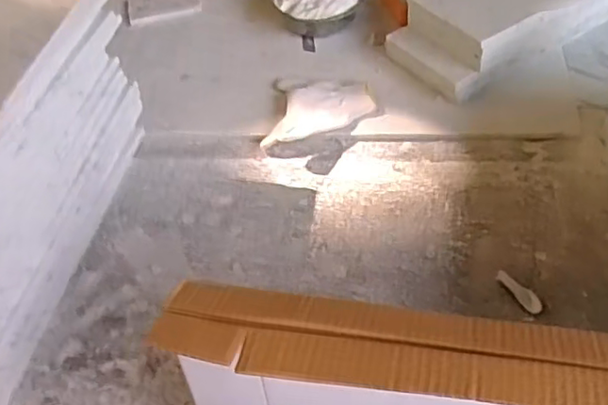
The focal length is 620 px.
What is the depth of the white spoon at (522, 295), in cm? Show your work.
Opposite edges: (498, 270), (541, 313)
True size parallel to the image plane ~ 6.4 cm
Size in pixels = sqrt((541 - 498)**2 + (313 - 270)**2) = 61 px
Distance from the camera = focal length * true size / size in pixels = 620 * 6.4 / 61 = 65.0 cm
